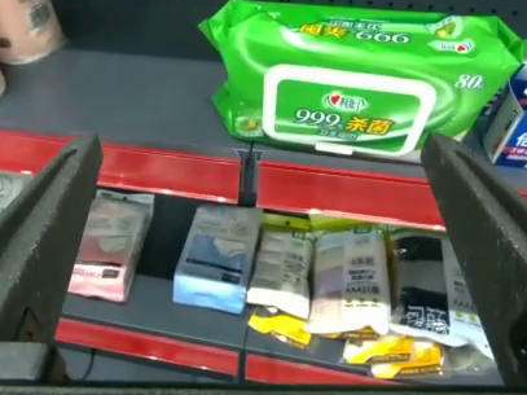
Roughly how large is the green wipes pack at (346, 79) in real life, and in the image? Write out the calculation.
True span ≈ 17.6 cm
Edges: (228, 70), (494, 92)
Span in the image = √((494 − 228)² + (92 − 70)²) = 267 px
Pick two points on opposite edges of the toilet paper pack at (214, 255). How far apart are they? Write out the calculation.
True span ≈ 11.5 cm
Edges: (183, 249), (252, 263)
Span in the image = √((252 − 183)² + (263 − 249)²) = 70 px
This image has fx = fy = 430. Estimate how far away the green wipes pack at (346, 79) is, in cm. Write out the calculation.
Depth = focal length × true span / span in the image = 430 × 17.6 / 267 = 28.3 cm
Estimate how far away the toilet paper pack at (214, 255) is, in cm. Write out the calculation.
Depth = focal length × true span / span in the image = 430 × 11.5 / 70 = 70.6 cm
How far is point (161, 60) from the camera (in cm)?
46.8
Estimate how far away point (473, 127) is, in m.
0.365
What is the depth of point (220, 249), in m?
0.709
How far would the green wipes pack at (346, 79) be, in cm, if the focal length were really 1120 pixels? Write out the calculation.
Depth = focal length × true span / span in the image = 1120 × 17.6 / 267 = 73.8 cm
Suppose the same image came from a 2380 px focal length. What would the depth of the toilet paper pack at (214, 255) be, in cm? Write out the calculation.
Depth = focal length × true span / span in the image = 2380 × 11.5 / 70 = 391.0 cm
